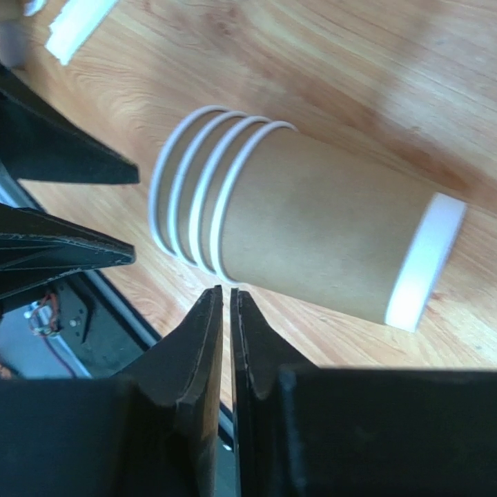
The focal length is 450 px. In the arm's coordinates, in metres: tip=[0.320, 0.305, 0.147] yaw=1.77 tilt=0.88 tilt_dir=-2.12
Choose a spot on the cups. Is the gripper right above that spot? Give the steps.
Cups: at (308, 223)
Going straight down, the gripper lands at: (310, 256)
Error right in the picture ≈ -0.002 m
Error up in the picture ≈ 0.014 m
Picture right, in the arm's axes = (cos(yaw), sin(yaw)) = (cos(1.77), sin(1.77)) = (-0.198, 0.980)
Picture up, in the arm's axes = (-sin(yaw), cos(yaw)) = (-0.980, -0.198)
Move = error right × picture right + error up × picture up = -0.002 × (-0.198, 0.980) + 0.014 × (-0.980, -0.198) = (-0.013, -0.005) m
Target = tip + move = (0.320, 0.305) + (-0.013, -0.005) = (0.307, 0.300) m
Length of the move = √((-0.013)² + (-0.005)²) = 0.014 m
Lined up (within 0.02 m)? 0.014 < 0.02, so yes
